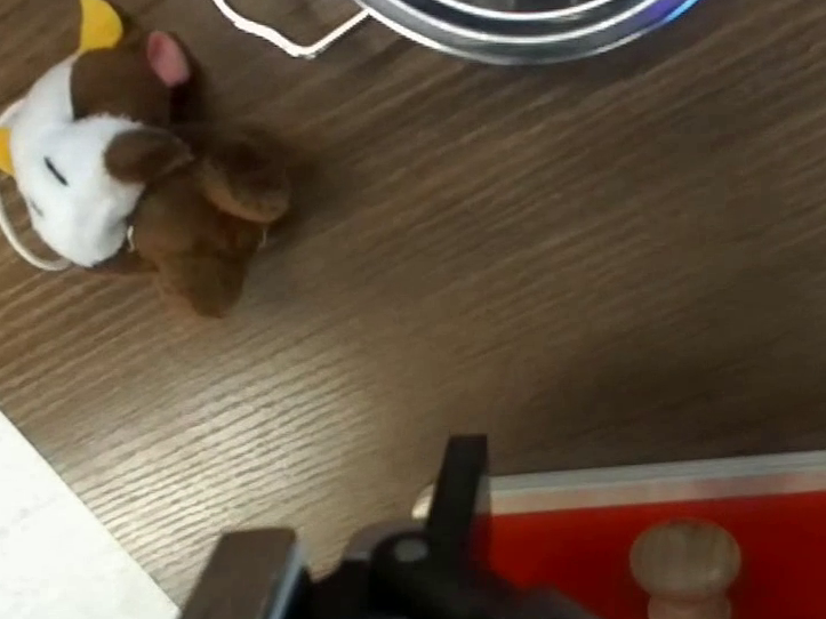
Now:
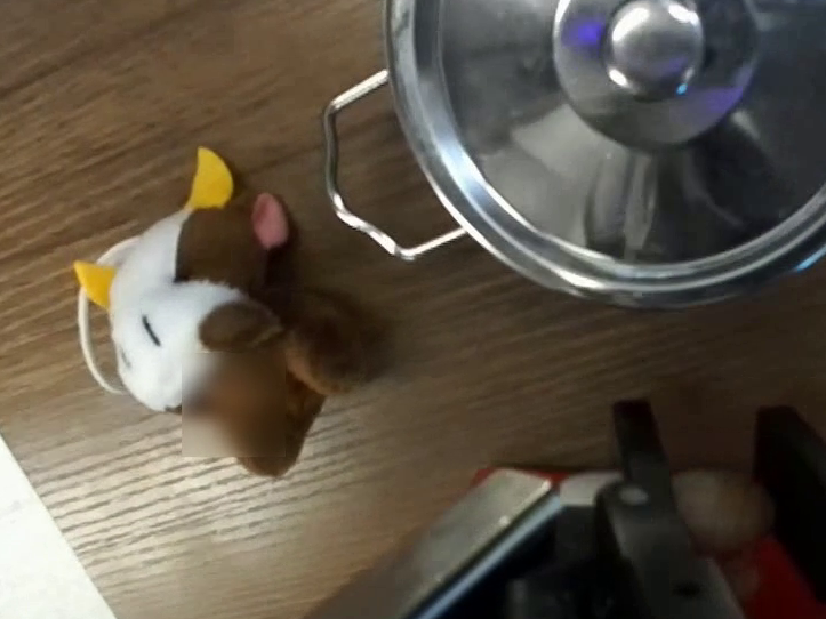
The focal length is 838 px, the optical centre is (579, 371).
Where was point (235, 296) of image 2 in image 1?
[138, 126]
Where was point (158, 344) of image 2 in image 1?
[65, 184]
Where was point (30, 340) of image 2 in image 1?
out of view
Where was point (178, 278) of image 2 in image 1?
[76, 116]
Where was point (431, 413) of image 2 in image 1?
[373, 248]
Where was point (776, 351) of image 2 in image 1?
[709, 116]
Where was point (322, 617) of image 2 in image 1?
on the gripper
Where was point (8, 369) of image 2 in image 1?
out of view
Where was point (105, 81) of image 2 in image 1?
out of view
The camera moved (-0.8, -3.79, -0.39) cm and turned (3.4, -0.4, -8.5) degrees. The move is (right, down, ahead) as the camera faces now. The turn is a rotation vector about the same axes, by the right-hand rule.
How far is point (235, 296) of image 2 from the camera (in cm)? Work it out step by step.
In image 1: (138, 126)
Lens distortion: small
Without the rotation = (138, 126) rotated by (-3.4, 0.4, 8.5) degrees = (190, 119)
Disparity in y = 119 - 296 = -177 px
Pixels from centre = 119 - 371 = -252 px
Depth = (focal length * move down - pixels from centre * move ahead) / disparity = (838 * (-3.79) - (-252) * (-0.39)) / (-177) = (-3176.02 - 98.28) / (-177) = -3274.3 / (-177) = 18.5 cm
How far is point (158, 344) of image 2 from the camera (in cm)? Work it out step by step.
In image 1: (65, 184)
Lens distortion: small
Without the rotation = (65, 184) rotated by (-3.4, 0.4, 8.5) degrees = (109, 164)
Disparity in y = 164 - 344 = -180 px
Pixels from centre = 164 - 371 = -207 px
Depth = (focal length * move down - pixels from centre * move ahead) / disparity = (838 * (-3.79) - (-207) * (-0.39)) / (-180) = (-3176.02 - 80.73) / (-180) = -3256.75 / (-180) = 18.1 cm
